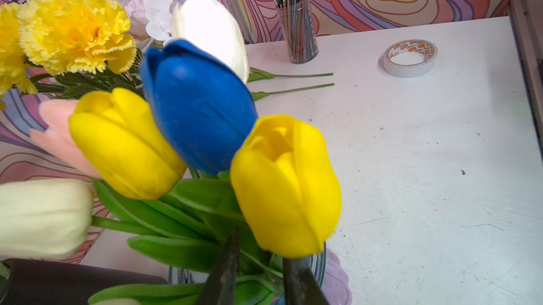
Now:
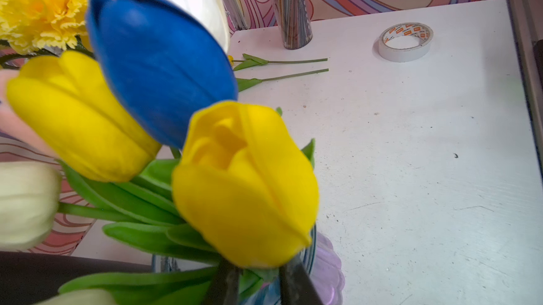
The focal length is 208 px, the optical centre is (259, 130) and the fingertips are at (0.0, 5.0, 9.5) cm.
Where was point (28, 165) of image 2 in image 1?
[67, 183]
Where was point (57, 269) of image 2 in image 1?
[72, 278]
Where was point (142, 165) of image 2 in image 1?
[172, 184]
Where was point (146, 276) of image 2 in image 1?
[166, 288]
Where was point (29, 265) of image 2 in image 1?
[47, 273]
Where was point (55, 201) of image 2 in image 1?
[89, 216]
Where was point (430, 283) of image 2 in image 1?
[439, 302]
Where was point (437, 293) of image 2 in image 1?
out of view
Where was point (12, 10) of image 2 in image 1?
[51, 39]
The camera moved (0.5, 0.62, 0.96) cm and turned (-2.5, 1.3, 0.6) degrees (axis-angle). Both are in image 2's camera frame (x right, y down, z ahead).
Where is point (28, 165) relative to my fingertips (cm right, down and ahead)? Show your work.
Same point in image 1: (67, 183)
Lens distortion: small
Without the rotation = (67, 183) rotated by (2.5, -1.3, -0.6) degrees = (61, 177)
Shift in x = 61 - 28 = 33 px
Pixels from centre = 61 - 259 = -198 px
Depth = (focal length * move right - pixels from centre * move ahead) / shift = (208 * 0.5 - (-198) * 0.96) / 33 = (104 - (-190.08)) / 33 = 294.08 / 33 = 8.9 cm
Right of the camera = (x - centre x) * depth / focal length = (28 - 259) * 8.9 / 208 = -9.9 cm
Down from the camera = (y - centre y) * depth / focal length = (165 - 130) * 8.9 / 208 = 1.5 cm
Offset = (right, down, depth) - fingertips = (-9.9, 1.5, 8.9) - (0.0, 5.0, 9.5) = (-9.9, -3.5, -0.6) cm
If I closed now, would that point be between the fingertips? no
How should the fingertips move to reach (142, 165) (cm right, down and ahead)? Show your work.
Same point in image 1: (172, 184)
Lens distortion: small
Without the rotation = (172, 184) rotated by (2.5, -1.3, -0.6) degrees = (168, 176)
Shift in x = 168 - 142 = 26 px
Pixels from centre = 168 - 259 = -91 px
Depth = (focal length * move right - pixels from centre * move ahead) / shift = (208 * 0.5 - (-91) * 0.96) / 26 = (104 - (-87.36)) / 26 = 191.36 / 26 = 7.4 cm
Right of the camera = (x - centre x) * depth / focal length = (142 - 259) * 7.4 / 208 = -4.2 cm
Down from the camera = (y - centre y) * depth / focal length = (165 - 130) * 7.4 / 208 = 1.2 cm
Offset = (right, down, depth) - fingertips = (-4.2, 1.2, 7.4) - (0.0, 5.0, 9.5) = (-4.2, -3.8, -2.1) cm
If I closed now, would that point be between the fingertips? no
